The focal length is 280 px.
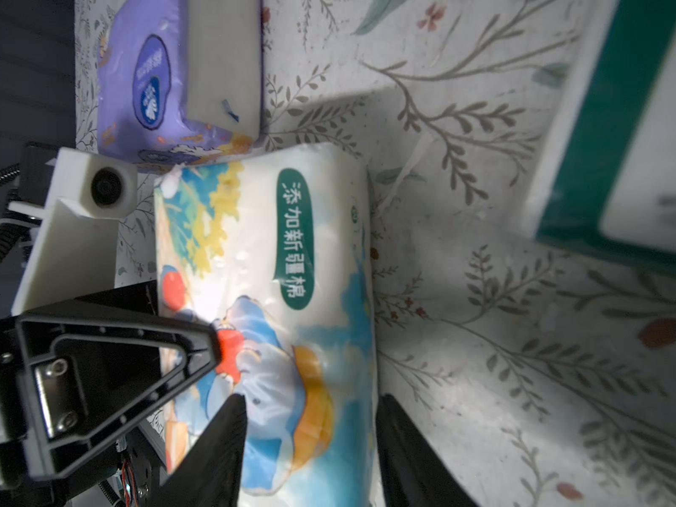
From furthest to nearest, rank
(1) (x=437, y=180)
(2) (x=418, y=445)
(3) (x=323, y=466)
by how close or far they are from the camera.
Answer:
1. (1) (x=437, y=180)
2. (3) (x=323, y=466)
3. (2) (x=418, y=445)

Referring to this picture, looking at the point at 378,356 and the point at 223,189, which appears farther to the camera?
the point at 378,356

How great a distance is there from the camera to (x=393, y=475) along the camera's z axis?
8.2 centimetres

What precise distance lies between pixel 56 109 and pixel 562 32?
702 mm

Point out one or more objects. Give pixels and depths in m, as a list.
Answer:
- dark green-and-white pack (623, 131): 0.056 m

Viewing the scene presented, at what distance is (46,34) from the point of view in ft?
1.431

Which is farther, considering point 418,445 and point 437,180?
point 437,180

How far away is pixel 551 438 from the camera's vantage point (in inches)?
4.39

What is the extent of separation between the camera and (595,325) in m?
0.103

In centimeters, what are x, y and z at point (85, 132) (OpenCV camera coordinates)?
(-38.5, -17.3, 39.7)

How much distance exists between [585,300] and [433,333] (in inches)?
2.10

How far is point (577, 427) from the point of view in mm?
108

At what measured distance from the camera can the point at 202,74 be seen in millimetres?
146

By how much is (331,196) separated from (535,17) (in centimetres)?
9.4

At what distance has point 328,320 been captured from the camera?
0.106m

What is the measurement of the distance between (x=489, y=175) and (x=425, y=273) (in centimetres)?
4.5

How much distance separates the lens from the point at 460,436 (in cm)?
12.9

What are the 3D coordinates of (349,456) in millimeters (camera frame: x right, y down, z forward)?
(4, 71, 108)
